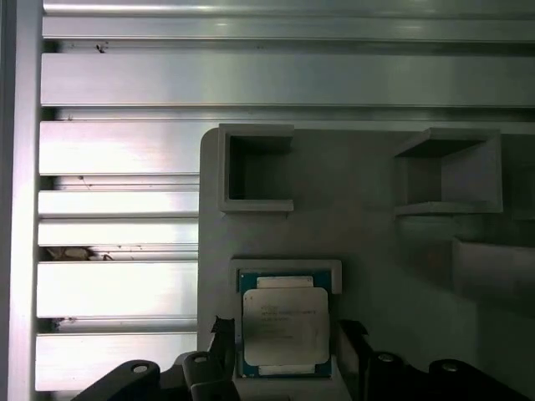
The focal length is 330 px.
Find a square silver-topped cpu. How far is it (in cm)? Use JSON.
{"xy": [285, 322], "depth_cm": 16.4}
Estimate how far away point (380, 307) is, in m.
0.18
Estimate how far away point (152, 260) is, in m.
0.19
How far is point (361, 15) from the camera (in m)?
0.20
